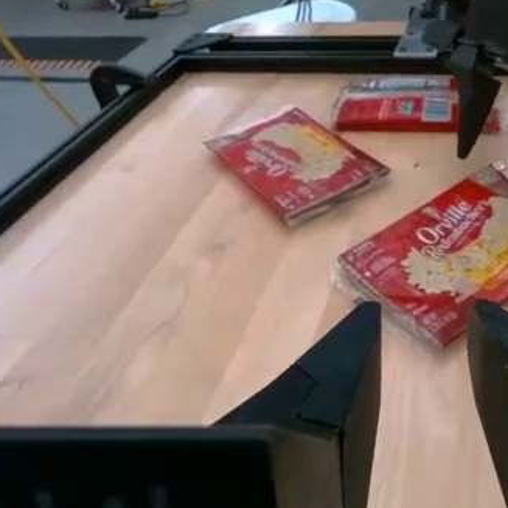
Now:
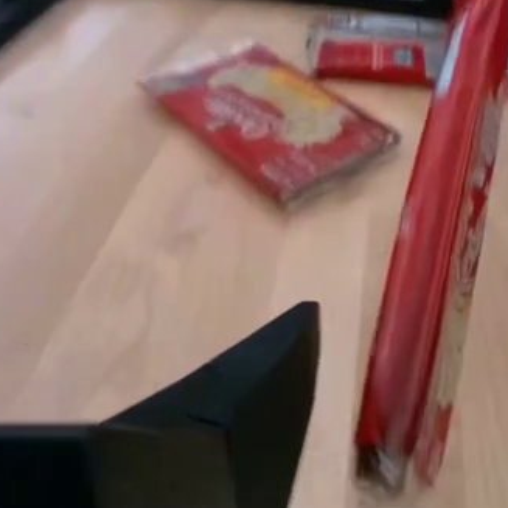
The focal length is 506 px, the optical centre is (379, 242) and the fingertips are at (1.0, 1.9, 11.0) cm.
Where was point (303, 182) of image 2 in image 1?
[303, 206]
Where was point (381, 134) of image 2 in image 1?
[373, 169]
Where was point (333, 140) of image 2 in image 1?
[332, 175]
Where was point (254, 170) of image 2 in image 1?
[270, 199]
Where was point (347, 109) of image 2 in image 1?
[350, 152]
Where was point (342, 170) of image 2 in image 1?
[335, 196]
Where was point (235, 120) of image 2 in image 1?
[265, 164]
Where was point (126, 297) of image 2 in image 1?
[172, 287]
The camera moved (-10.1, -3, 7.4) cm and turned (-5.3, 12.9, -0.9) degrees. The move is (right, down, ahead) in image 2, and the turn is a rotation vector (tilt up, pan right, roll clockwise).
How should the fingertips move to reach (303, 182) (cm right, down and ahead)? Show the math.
Same point in image 1: (303, 206)
Lens distortion: small
Without the rotation = (303, 206) rotated by (5.3, -12.9, 0.9) degrees = (180, 152)
Shift in x = 180 - 303 = -123 px
Pixels from centre = 180 - 379 = -199 px
Depth = (focal length · move right - pixels from centre · move ahead) / shift = (506 · (-10.1) - (-199) · 7.4) / (-123) = (-5110.6 - (-1472.6)) / (-123) = -3638 / (-123) = 29.6 cm
Right of the camera = (x - centre x) · depth / focal length = (303 - 379) · 29.6 / 506 = -4.4 cm
Down from the camera = (y - centre y) · depth / focal length = (182 - 242) · 29.6 / 506 = -3.5 cm
From the fingertips = (right, down, depth) - fingertips = (-4.4, -3.5, 29.6) - (1.0, 1.9, 11.0) = (-5.4, -5.4, 18.6) cm
Is that point where the fingertips would close? no
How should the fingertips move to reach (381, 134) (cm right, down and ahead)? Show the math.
Same point in image 1: (373, 169)
Lens distortion: small
Without the rotation = (373, 169) rotated by (5.3, -12.9, 0.9) degrees = (257, 116)
Shift in x = 257 - 381 = -124 px
Pixels from centre = 257 - 379 = -122 px
Depth = (focal length · move right - pixels from centre · move ahead) / shift = (506 · (-10.1) - (-122) · 7.4) / (-124) = (-5110.6 - (-902.8)) / (-124) = -4207.8 / (-124) = 33.9 cm
Right of the camera = (x - centre x) · depth / focal length = (381 - 379) · 33.9 / 506 = 0.1 cm
Down from the camera = (y - centre y) · depth / focal length = (134 - 242) · 33.9 / 506 = -7.2 cm
From the fingertips = (right, down, depth) - fingertips = (0.1, -7.2, 33.9) - (1.0, 1.9, 11.0) = (-0.9, -9.1, 22.9) cm
Is that point where the fingertips would close? no
